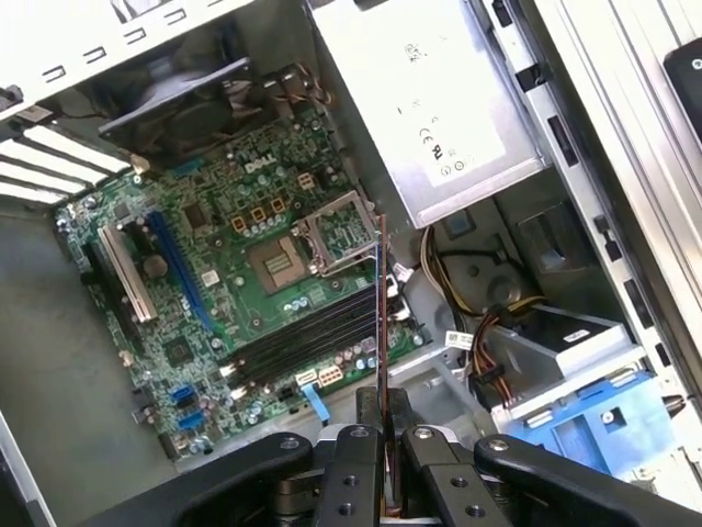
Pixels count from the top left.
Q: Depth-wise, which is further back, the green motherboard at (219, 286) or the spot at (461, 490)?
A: the green motherboard at (219, 286)
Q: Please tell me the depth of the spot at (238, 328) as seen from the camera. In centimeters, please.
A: ~37.2 centimeters
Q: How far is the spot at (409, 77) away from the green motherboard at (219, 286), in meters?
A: ~0.234 meters
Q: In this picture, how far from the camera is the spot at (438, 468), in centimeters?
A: ~9.6 centimeters
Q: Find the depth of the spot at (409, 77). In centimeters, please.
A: ~22.8 centimeters
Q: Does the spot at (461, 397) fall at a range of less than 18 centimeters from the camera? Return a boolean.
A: false
